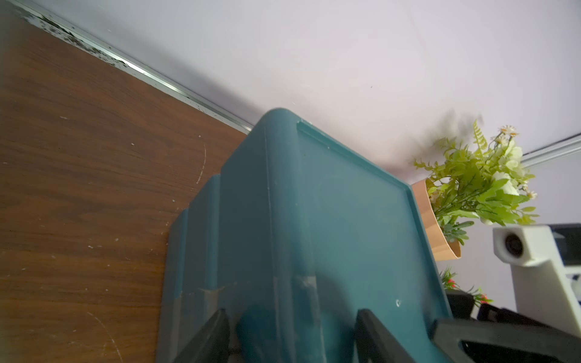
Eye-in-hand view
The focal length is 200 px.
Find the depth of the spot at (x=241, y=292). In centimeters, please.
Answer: 9.1cm
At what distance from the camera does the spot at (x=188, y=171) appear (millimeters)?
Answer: 302mm
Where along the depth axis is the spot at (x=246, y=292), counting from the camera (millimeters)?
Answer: 88mm
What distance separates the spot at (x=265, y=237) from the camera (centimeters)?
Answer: 8.6cm
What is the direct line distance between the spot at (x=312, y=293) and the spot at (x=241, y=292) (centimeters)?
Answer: 3.5cm
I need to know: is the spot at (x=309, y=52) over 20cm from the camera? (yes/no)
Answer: Yes
